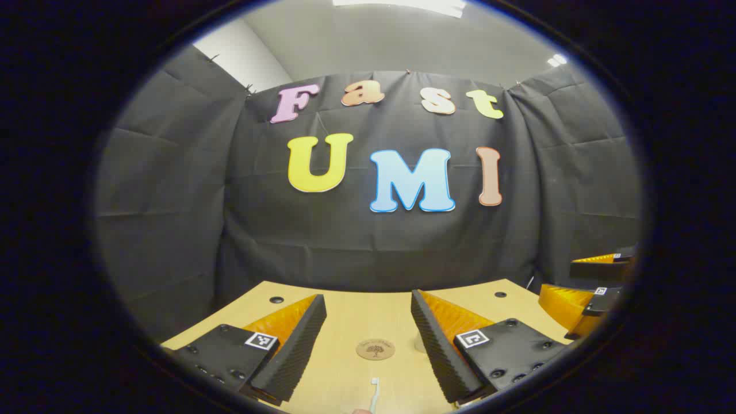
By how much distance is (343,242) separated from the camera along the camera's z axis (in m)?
0.908

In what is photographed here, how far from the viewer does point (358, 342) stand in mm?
409

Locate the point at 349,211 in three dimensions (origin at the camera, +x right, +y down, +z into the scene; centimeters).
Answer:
(-9.3, -0.7, 91.6)

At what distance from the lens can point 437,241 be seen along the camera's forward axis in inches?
34.70

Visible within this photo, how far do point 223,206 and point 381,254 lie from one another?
41.42 inches

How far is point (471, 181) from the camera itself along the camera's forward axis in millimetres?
880

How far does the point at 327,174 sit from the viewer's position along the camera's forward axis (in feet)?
3.049

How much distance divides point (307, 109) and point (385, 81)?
55.8cm

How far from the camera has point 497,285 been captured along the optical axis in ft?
2.371

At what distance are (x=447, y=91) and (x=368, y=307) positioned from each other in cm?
146.5

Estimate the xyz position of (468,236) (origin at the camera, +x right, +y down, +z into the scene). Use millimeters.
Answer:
(535, 139, 872)

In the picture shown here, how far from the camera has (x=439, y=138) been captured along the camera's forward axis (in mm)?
903

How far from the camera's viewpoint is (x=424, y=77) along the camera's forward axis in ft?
2.924

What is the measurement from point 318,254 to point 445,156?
90.2 cm
